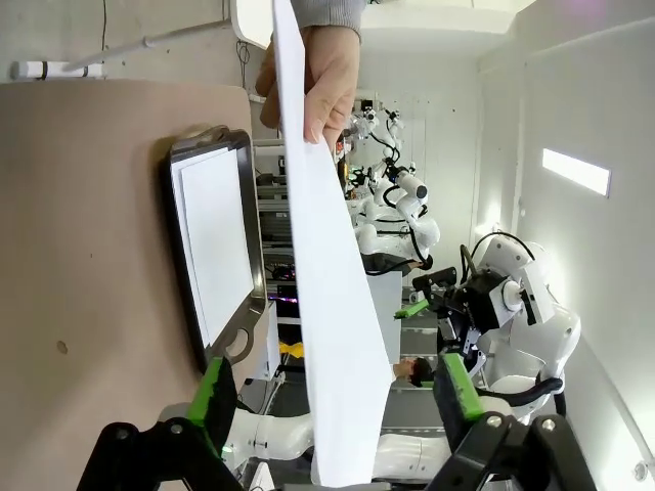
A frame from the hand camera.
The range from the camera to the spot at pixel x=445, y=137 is 480.2 centimeters.
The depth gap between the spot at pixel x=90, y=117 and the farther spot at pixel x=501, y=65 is 345.4 centimeters.
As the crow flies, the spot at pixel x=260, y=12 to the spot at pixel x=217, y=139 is 45.5 centimeters.
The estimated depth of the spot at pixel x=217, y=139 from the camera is 58.2 centimeters.
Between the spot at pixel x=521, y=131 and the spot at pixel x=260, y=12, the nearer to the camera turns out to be the spot at pixel x=260, y=12.
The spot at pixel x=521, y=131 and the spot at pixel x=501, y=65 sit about 102.6 centimeters from each other.
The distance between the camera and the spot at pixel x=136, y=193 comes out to 39.6 centimeters.
